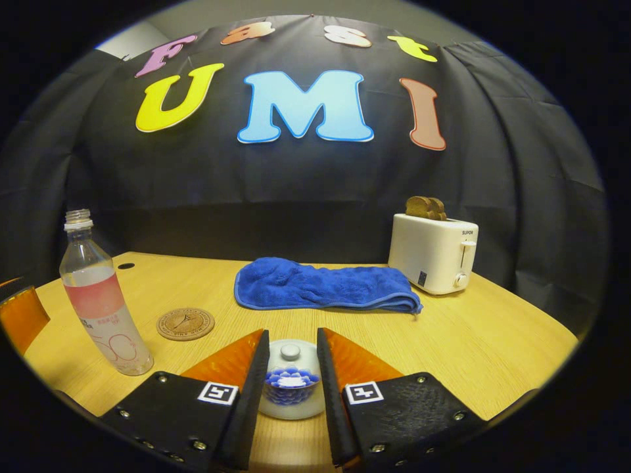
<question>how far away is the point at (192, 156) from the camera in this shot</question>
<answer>20.6 inches.</answer>
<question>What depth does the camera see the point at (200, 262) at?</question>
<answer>21.8 inches.</answer>
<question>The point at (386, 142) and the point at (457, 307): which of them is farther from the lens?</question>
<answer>The point at (386, 142).</answer>
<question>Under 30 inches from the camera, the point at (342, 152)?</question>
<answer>Yes.</answer>
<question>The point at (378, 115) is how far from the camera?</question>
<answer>21.6 inches.</answer>
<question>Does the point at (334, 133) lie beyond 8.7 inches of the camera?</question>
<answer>Yes.</answer>
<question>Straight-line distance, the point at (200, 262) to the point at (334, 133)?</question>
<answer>23.1 inches.</answer>
